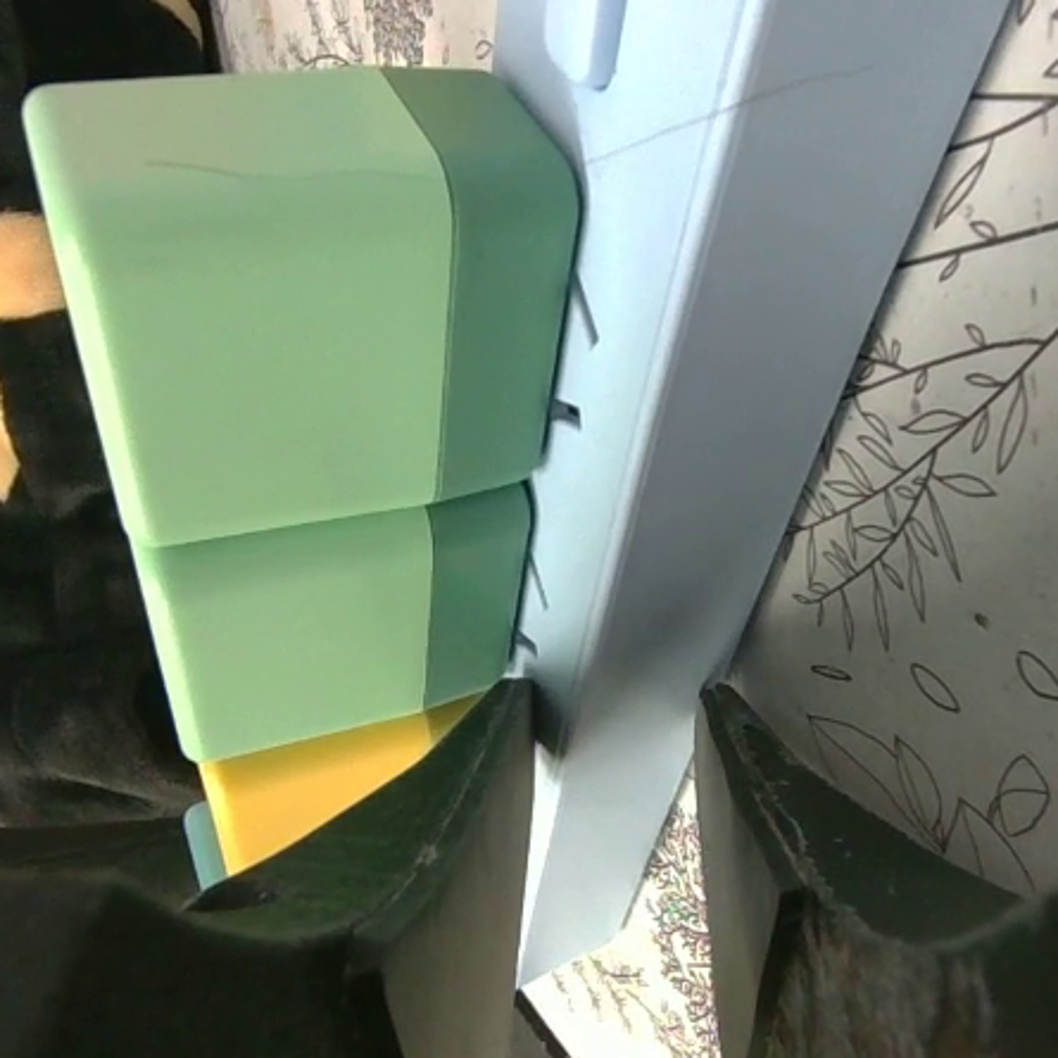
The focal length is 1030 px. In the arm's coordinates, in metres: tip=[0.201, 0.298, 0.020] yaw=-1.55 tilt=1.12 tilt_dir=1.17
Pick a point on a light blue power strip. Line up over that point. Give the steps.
Light blue power strip: pixel (723, 429)
Spot straight below the gripper: (617, 708)
Offset right in the picture ≈ 0.026 m
Offset up in the picture ≈ 0.050 m
Picture right, in the arm's axes = (cos(yaw), sin(yaw)) = (cos(-1.55), sin(-1.55)) = (0.021, -1.000)
Picture up, in the arm's axes = (-sin(yaw), cos(yaw)) = (1.000, 0.021)
Move = offset right × picture right + offset up × picture up = 0.026 × (0.021, -1.000) + 0.050 × (1.000, 0.021) = (0.051, -0.025) m
Goal = tip + move = (0.201, 0.298) + (0.051, -0.025) = (0.252, 0.273) m
Length of the move = √(0.051² + (-0.025)²) = 0.057 m
Lined up before moving (within 0.02 m)? 0.057 ≥ 0.02, so no
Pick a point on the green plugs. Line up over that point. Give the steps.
Green plugs: pixel (296, 288)
Spot straight below the gripper: (617, 708)
Offset right in the picture ≈ 0.017 m (as if seen from straight overhead; perspective puts the point's pixel left of the landing spot)
Offset up in the picture ≈ 0.068 m
Picture right, in the arm's axes = (cos(yaw), sin(yaw)) = (cos(-1.55), sin(-1.55)) = (0.021, -1.000)
Picture up, in the arm's axes = (-sin(yaw), cos(yaw)) = (1.000, 0.021)
Move = offset right × picture right + offset up × picture up = 0.017 × (0.021, -1.000) + 0.068 × (1.000, 0.021) = (0.068, -0.016) m
Goal = tip + move = (0.201, 0.298) + (0.068, -0.016) = (0.269, 0.282) m
Length of the move = √(0.068² + (-0.016)²) = 0.070 m
Lined up before moving (within 0.02 m)? 0.070 ≥ 0.02, so no
